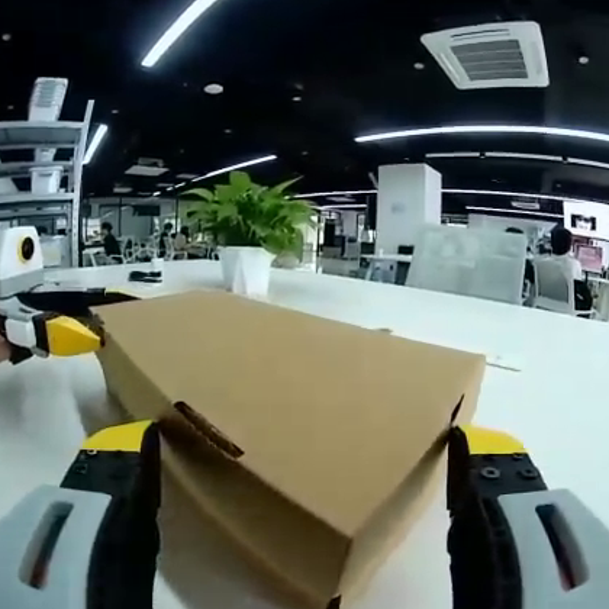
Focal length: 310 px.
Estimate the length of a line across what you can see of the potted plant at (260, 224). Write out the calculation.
Physical size ≈ 26.1 cm
Opposite edges: (220, 246), (304, 201)
Apparent size = √((304 − 220)² + (246 − 201)²) = 95 px
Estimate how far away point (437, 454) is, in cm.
9.2
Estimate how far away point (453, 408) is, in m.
0.103
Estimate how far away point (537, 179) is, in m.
3.957
